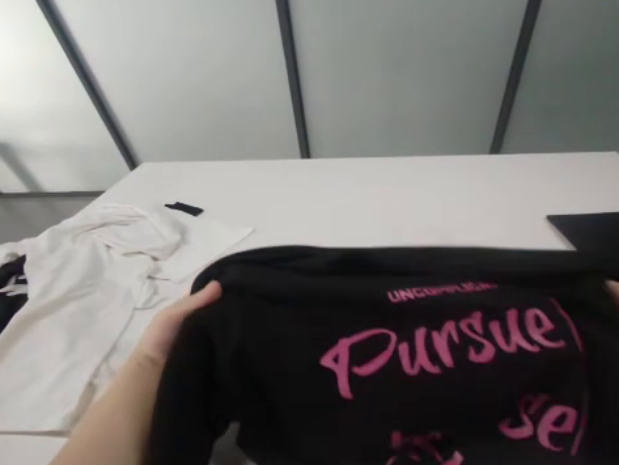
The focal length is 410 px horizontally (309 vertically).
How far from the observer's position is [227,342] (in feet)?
1.10

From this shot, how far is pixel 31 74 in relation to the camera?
86.35 inches

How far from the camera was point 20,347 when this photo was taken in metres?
0.50

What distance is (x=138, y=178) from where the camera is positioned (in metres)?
1.02

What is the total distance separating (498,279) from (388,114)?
6.057ft

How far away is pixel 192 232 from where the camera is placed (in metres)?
0.78

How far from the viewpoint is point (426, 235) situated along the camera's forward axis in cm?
67.6

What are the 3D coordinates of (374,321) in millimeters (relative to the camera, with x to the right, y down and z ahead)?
(56, 102, 341)

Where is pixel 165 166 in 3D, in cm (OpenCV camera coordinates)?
(-35.6, -21.4, 107.0)

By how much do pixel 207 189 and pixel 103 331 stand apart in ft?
1.66

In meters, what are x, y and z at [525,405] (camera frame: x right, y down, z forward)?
(0.182, 0.193, 0.316)

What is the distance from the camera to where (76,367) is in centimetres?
47.3

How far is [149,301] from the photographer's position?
59.7 centimetres

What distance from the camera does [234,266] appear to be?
0.38 metres

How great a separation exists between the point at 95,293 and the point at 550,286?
22.80 inches
